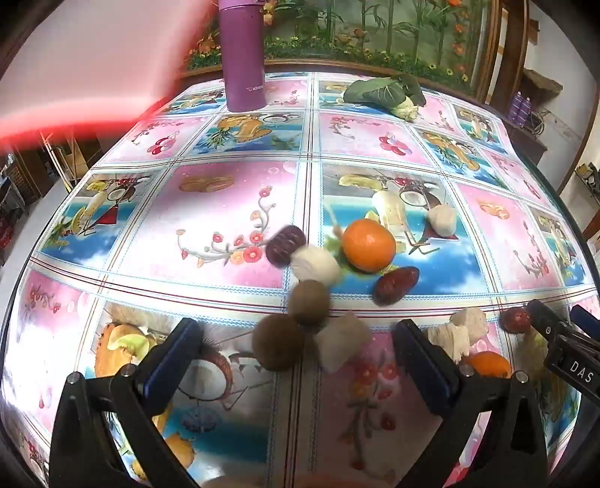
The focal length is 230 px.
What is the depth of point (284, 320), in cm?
9.6
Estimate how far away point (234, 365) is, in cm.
10.1
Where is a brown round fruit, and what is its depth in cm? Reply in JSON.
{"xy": [278, 339], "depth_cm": 9.2}
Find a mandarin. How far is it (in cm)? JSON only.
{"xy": [367, 244], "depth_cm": 11.5}
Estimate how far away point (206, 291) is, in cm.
12.5
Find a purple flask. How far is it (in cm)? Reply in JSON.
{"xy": [238, 85], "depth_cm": 26.0}
